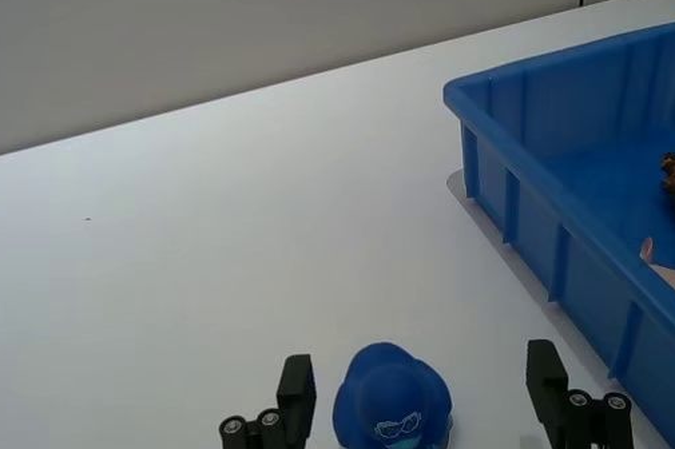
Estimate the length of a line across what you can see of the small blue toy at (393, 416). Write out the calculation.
Actual size ≈ 4.6 cm
Opposite edges: (337, 391), (448, 441)
Size in the image = √((448 - 337)² + (441 - 391)²) = 122 px
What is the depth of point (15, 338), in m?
0.271
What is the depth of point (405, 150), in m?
0.380
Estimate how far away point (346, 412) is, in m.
0.191
